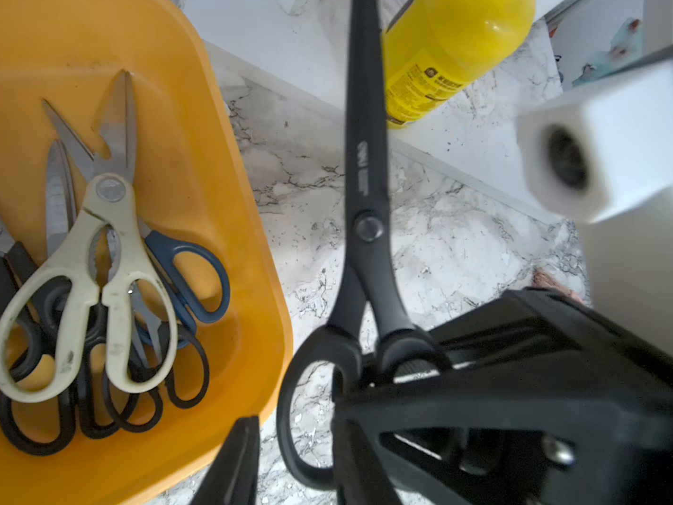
1. Measure how much further back the point at 290,76 is relative to the point at 343,320. Measure in centimetres. Digits only.
14.8
2. Measure how much further back the point at 98,378 is relative to the point at 393,422. Measure in centimetres. Digits only.
7.5
3. Measure how much further back the point at 616,27 is relative to the point at 483,288. Measure in centimetres. Digits only.
11.5
4. What distance separates the point at 98,378 from the point at 343,320? Measure in centimetres. Digits only.
16.8
5. Tell me the distance from the viewpoint to the point at 414,89. Measure in centimetres. Digits only.
25.3
